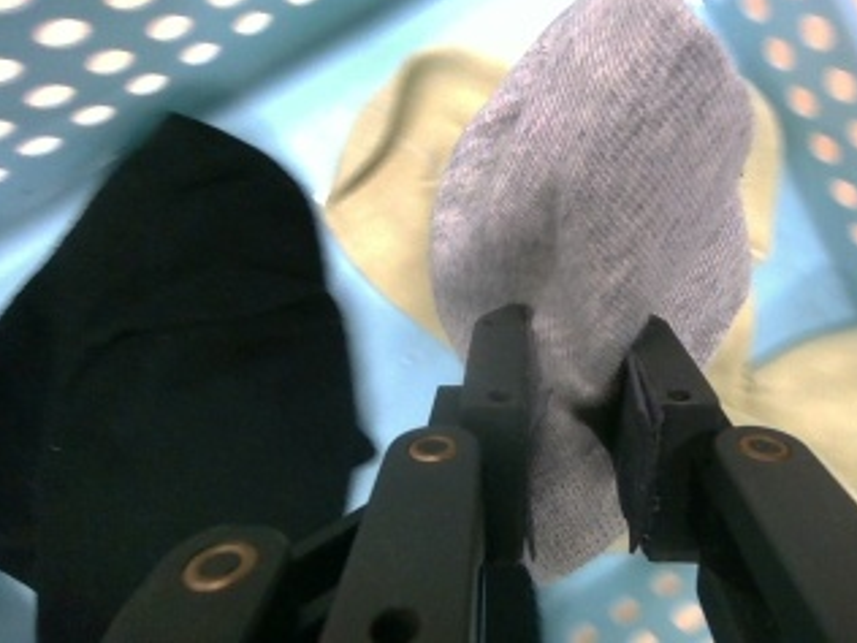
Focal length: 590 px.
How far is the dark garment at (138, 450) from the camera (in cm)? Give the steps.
Actual size ~ 13.0 cm
Endpoints: (29, 584), (316, 234)
Size in pixels = sqrt((316 - 29)**2 + (584 - 234)**2) = 453 px
Depth = focal length * actual size / size in pixels = 590 * 13.0 / 453 = 16.9 cm
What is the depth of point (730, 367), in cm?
19.0
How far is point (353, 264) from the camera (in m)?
0.177
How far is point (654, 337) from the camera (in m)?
0.096
